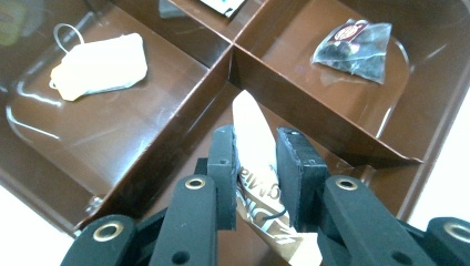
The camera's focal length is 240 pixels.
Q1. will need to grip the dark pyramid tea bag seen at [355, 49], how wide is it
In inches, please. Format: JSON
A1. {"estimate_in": 1.9}

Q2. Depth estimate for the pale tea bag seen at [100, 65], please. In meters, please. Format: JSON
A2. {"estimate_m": 0.173}

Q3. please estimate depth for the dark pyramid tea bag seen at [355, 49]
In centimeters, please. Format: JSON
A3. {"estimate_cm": 17.8}

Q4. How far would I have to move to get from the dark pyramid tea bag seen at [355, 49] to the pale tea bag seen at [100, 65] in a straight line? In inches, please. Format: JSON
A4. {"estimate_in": 7.4}

